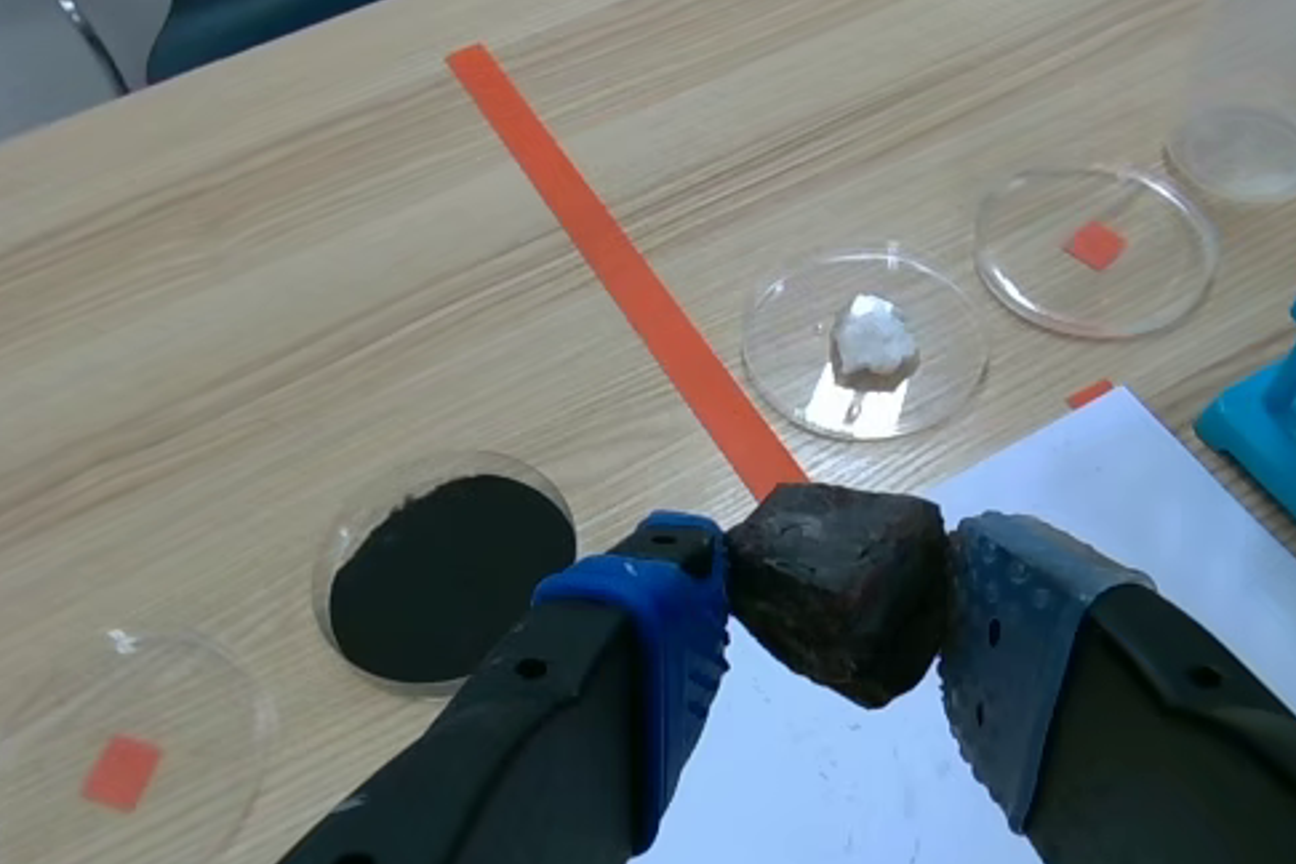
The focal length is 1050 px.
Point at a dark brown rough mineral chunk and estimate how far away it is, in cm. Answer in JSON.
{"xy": [836, 572], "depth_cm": 13.0}
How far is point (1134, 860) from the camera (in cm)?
10.4
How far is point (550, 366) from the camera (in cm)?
39.7
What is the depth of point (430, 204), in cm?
44.4
